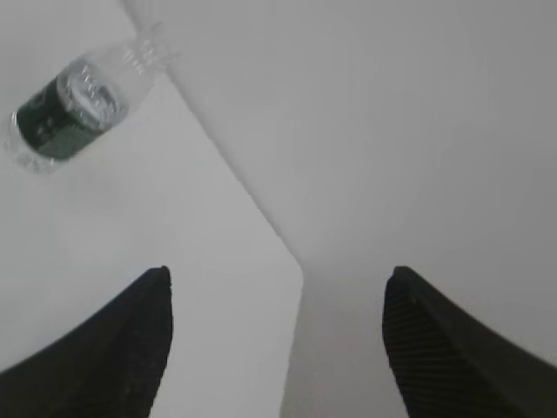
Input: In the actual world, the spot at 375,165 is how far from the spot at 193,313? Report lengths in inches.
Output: 14.1 in
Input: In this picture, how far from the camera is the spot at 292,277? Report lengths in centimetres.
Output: 71.2 cm
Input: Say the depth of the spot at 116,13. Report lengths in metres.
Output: 0.611 m
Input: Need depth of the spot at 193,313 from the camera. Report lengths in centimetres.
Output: 47.2 cm
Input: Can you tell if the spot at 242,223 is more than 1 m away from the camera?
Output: No
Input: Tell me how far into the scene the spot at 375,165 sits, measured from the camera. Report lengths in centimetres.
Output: 66.5 cm
